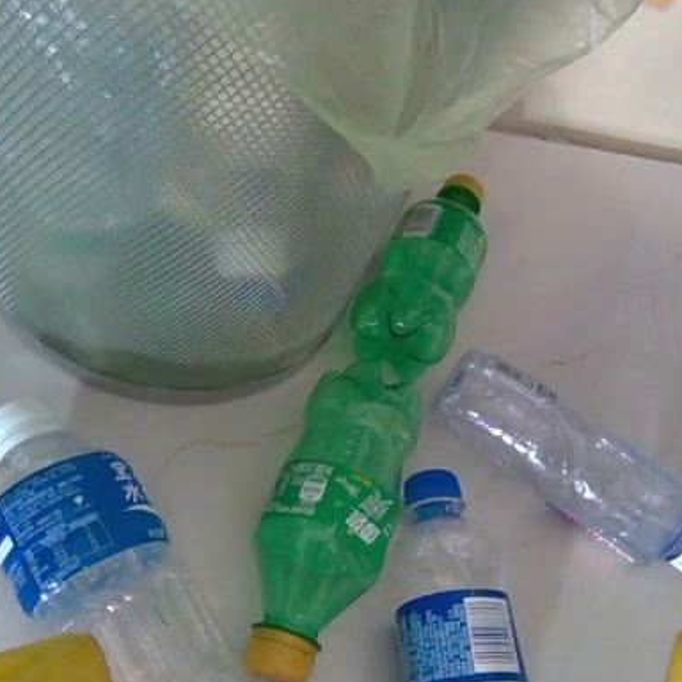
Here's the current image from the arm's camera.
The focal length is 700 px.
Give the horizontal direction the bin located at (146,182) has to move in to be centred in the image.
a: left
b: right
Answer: b
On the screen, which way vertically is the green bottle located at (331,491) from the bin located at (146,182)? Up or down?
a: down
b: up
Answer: a
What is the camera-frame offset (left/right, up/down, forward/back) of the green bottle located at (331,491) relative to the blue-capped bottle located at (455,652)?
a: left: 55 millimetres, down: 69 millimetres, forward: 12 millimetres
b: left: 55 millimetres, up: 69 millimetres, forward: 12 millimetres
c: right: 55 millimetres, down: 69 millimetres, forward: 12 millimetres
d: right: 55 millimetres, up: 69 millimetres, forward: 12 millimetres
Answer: b
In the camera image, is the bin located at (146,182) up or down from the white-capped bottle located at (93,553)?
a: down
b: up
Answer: b
